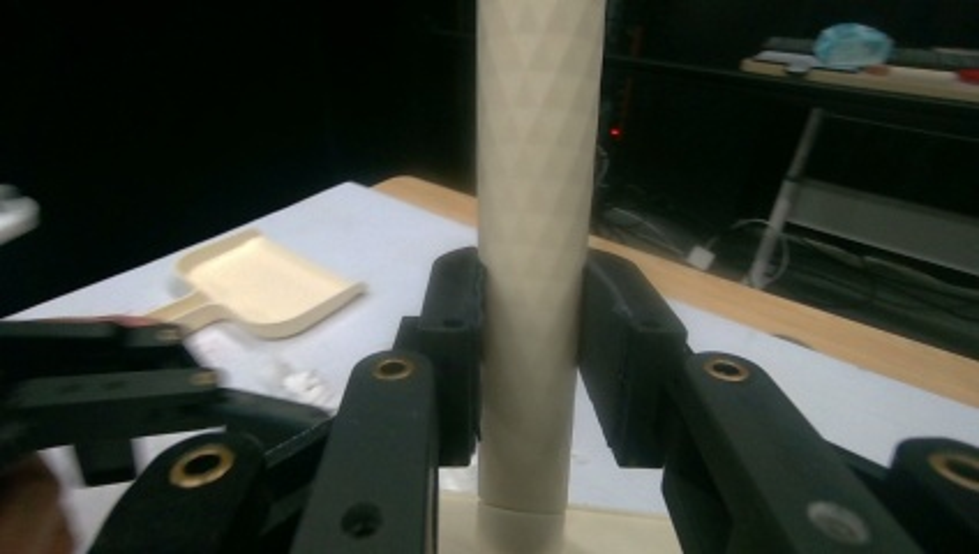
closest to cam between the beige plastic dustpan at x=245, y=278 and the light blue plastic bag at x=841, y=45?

the beige plastic dustpan

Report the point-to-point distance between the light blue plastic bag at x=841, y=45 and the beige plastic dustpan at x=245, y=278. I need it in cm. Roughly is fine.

121 cm

